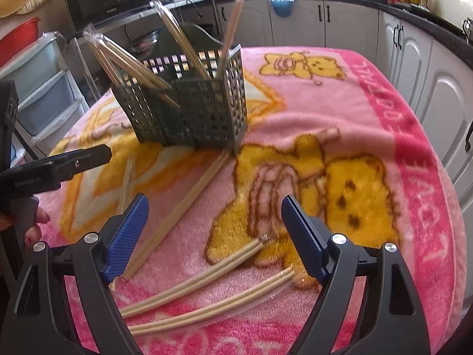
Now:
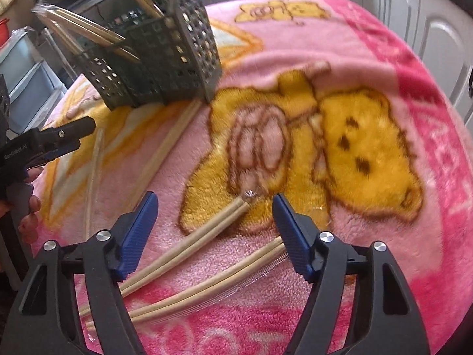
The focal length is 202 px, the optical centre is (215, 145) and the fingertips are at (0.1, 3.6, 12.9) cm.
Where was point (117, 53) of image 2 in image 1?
[160, 97]
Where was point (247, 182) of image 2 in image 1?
[263, 228]
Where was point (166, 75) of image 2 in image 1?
[201, 125]
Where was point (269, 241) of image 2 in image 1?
[276, 273]
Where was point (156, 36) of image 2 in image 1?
[201, 93]
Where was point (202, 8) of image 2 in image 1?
[241, 69]
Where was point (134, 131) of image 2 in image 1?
[165, 169]
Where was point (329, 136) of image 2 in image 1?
[330, 196]
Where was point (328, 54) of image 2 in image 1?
[339, 120]
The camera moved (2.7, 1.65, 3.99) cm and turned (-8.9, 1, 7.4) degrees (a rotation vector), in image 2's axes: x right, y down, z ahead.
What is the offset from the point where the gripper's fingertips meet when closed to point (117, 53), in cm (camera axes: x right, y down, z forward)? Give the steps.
Same point in image 1: (160, 97)
Lens distortion: too large to triangulate
Estimated depth ≈ 19.1 cm
Right of the camera ≈ -11.0 cm
Down from the camera ≈ -10.3 cm
From the fingertips = (right, down, depth) - fingertips = (-11.0, -10.3, 19.1) - (0.1, 3.6, 12.9) = (-11.1, -13.9, 6.2) cm
Between the fingers? no
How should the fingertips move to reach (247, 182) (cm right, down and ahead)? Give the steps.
Same point in image 1: (263, 228)
Lens distortion: too large to triangulate
Estimated depth ≈ 15.1 cm
Right of the camera = (x - centre x) × depth / focal length = (247 - 215) × 15.1 / 202 = 2.4 cm
Down from the camera = (y - centre y) × depth / focal length = (182 - 145) × 15.1 / 202 = 2.8 cm
From the fingertips = (right, down, depth) - fingertips = (2.4, 2.8, 15.1) - (0.1, 3.6, 12.9) = (2.3, -0.8, 2.2) cm
Between the fingers? no
